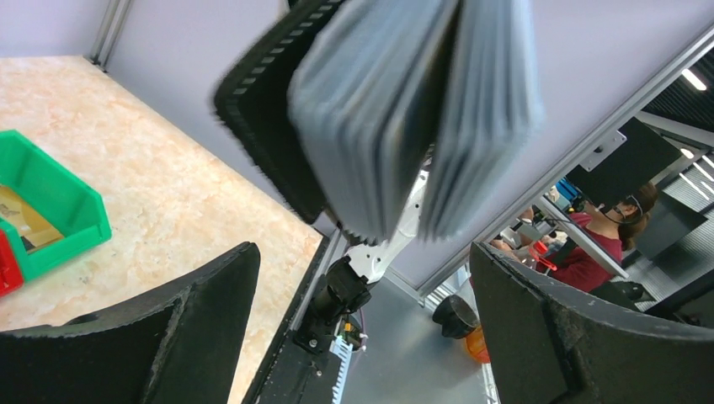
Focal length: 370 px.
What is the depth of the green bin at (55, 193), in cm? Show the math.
True size ≈ 19.0 cm
Edge pixels: (11, 131), (71, 258)
Size in the image = √((71 − 11)² + (258 − 131)²) = 140 px
Depth = focal length × true size / size in the image = 370 × 19.0 / 140 = 50.2 cm
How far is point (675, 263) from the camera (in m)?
4.066
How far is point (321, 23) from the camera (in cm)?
7.7
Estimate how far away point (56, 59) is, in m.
0.769
